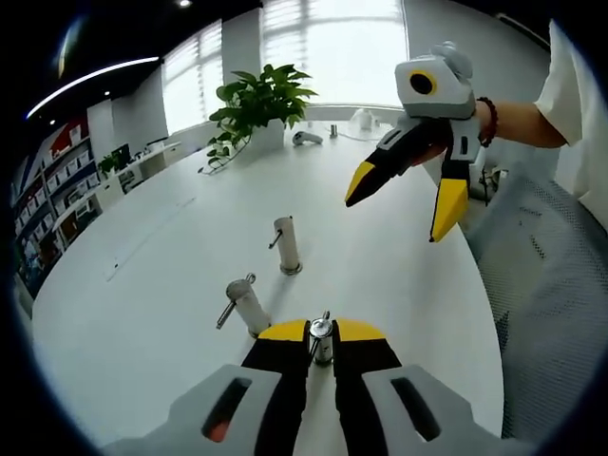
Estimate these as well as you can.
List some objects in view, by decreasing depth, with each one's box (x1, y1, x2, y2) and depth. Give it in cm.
white game controller: [293, 131, 323, 145]; 78.9 cm
green potted plant: [207, 65, 316, 167]; 58.3 cm

